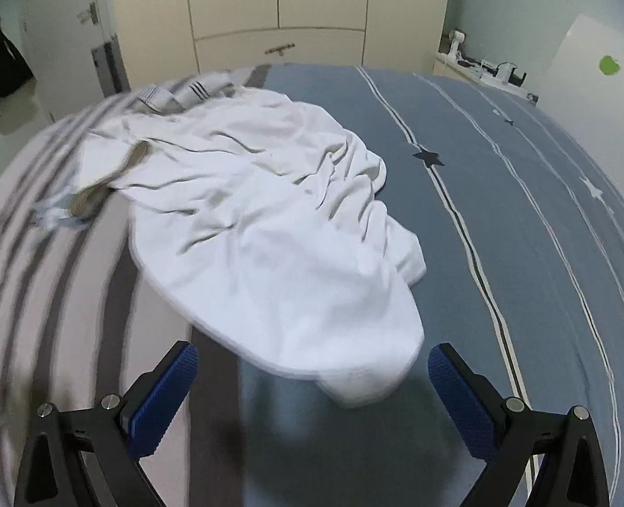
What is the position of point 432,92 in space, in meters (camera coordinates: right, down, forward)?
(0.264, -0.356, 0.490)

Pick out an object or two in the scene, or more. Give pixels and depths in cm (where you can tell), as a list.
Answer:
- wardrobe [280, 4]
- crumpled white garment [267, 222]: 23.5 cm

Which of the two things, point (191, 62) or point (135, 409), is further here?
point (191, 62)

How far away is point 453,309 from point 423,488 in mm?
148

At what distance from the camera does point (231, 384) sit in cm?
16.8

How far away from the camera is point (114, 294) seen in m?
0.203

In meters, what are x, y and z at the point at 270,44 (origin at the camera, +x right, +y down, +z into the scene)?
(-0.177, -0.910, 0.937)

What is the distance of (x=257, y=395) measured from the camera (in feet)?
0.543

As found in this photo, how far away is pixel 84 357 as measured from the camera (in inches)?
6.51

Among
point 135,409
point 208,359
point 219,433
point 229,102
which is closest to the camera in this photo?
point 135,409

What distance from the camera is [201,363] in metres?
0.176

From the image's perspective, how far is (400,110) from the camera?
415 millimetres

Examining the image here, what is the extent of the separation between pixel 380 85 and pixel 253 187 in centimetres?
41.1

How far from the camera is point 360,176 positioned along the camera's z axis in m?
0.262

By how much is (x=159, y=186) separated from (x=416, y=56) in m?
1.225

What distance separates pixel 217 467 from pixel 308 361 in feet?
0.331

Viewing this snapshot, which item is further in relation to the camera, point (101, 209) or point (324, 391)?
point (101, 209)

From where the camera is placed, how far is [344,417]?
0.522 feet
